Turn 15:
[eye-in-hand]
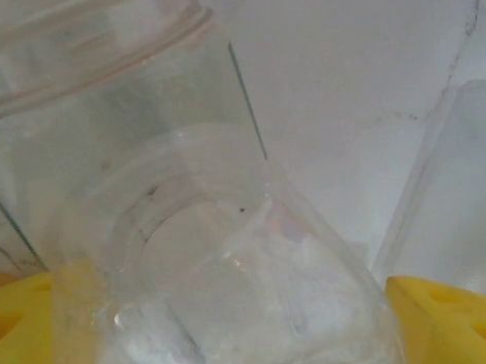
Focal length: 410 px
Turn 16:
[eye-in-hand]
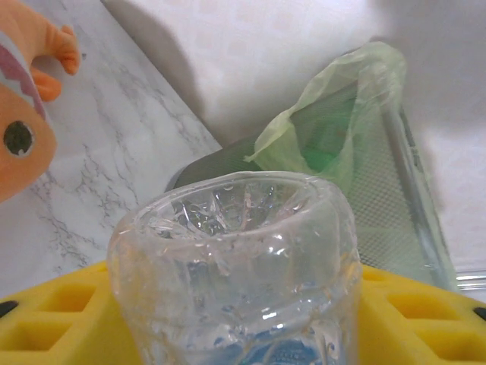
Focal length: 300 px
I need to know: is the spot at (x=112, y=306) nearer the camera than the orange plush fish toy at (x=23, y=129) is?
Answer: yes
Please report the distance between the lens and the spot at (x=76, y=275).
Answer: approx. 77 millimeters
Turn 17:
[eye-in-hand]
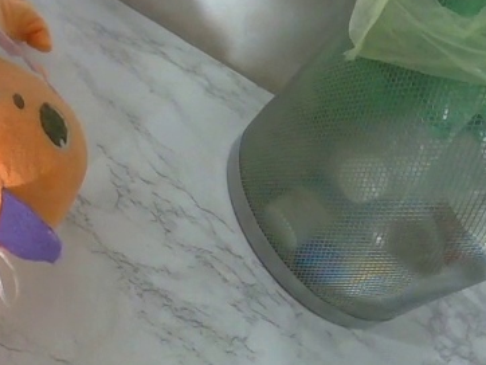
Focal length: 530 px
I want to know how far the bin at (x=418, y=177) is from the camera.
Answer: approx. 318 millimeters
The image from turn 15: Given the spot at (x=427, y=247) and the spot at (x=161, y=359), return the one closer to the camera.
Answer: the spot at (x=161, y=359)
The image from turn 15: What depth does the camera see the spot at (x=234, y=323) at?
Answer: approx. 105 millimeters
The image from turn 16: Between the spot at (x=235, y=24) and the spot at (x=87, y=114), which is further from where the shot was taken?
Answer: the spot at (x=235, y=24)
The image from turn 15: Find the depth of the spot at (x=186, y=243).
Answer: approx. 99 millimeters
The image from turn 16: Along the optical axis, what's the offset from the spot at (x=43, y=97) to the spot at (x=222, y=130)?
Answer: approx. 246 millimeters
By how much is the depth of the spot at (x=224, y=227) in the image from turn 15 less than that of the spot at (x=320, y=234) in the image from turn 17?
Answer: 266 millimeters
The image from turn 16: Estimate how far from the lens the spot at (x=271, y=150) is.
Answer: approx. 265 millimeters
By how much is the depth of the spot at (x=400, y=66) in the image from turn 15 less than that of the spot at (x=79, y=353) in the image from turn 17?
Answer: 156 millimeters
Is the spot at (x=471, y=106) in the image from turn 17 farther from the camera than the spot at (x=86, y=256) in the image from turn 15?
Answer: yes
